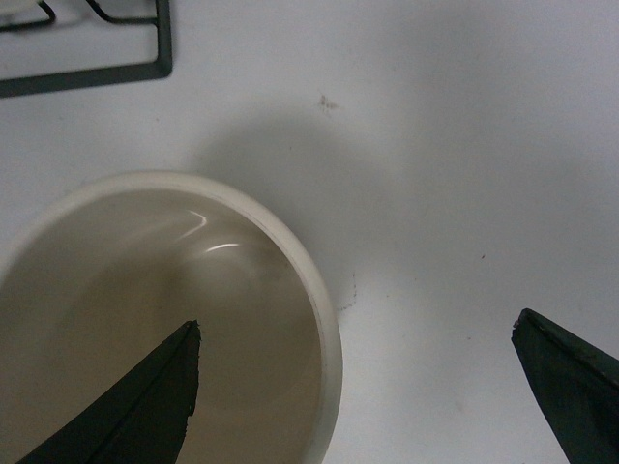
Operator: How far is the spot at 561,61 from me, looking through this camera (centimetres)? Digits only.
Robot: 18.0
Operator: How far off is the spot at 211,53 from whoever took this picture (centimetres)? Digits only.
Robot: 19.2
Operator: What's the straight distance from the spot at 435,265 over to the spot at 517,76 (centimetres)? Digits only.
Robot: 9.8
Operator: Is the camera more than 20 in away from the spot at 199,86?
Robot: Nope
